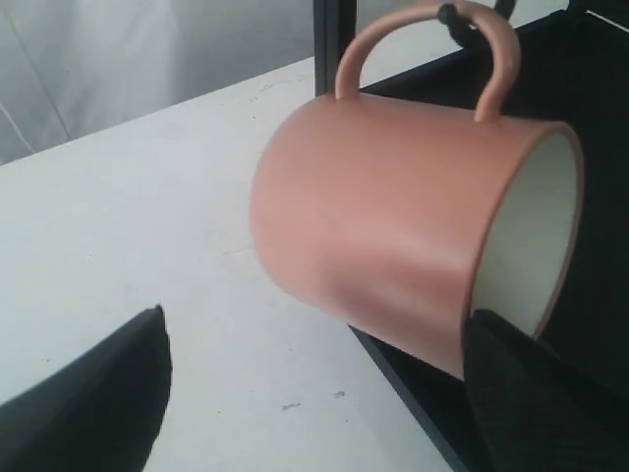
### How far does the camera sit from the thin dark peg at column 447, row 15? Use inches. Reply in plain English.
Relative to the camera, the thin dark peg at column 447, row 15 sits at a depth of 5.6 inches.

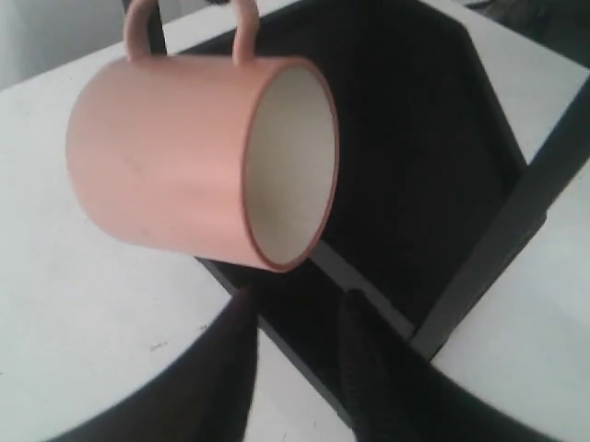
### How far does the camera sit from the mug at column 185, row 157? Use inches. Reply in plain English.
Relative to the camera, the mug at column 185, row 157 sits at a depth of 6.3 inches.

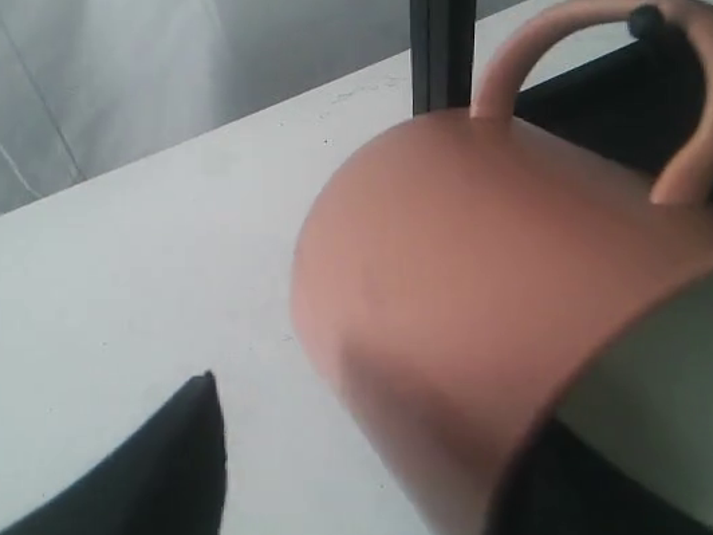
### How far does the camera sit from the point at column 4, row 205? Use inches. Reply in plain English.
Relative to the camera, the point at column 4, row 205 sits at a depth of 25.2 inches.

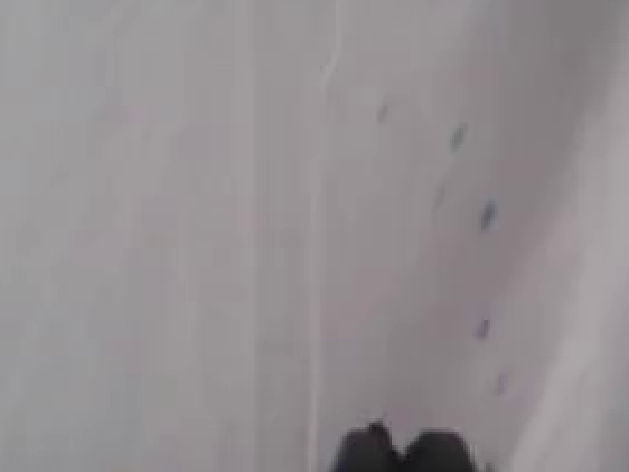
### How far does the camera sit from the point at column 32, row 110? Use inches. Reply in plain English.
Relative to the camera, the point at column 32, row 110 sits at a depth of 30.0 inches.

